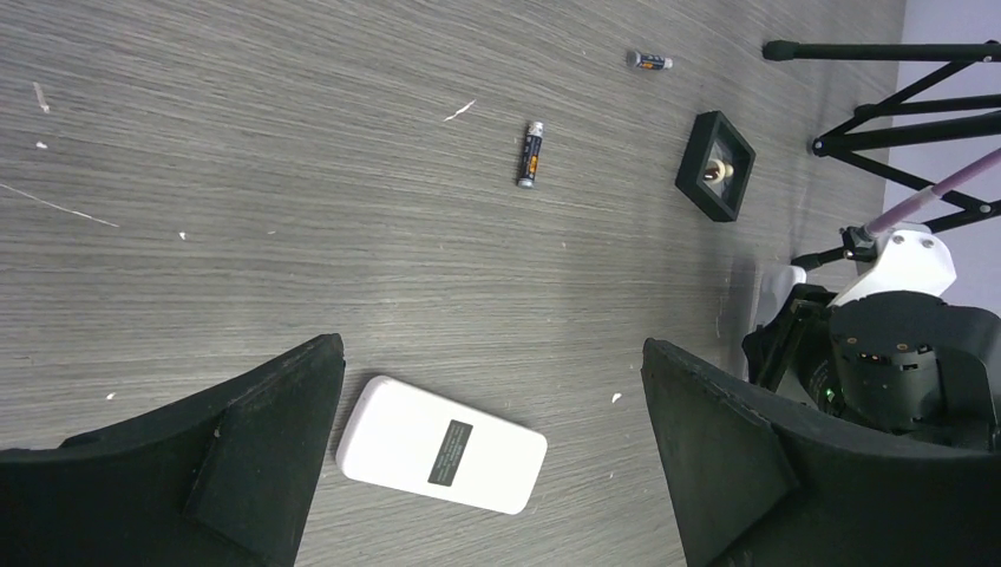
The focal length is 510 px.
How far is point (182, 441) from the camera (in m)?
0.075
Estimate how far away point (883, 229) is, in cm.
33.9
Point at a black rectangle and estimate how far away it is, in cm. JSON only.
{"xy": [457, 436], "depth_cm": 29.4}
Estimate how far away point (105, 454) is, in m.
0.064
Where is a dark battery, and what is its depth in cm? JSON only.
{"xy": [532, 136], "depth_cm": 32.1}
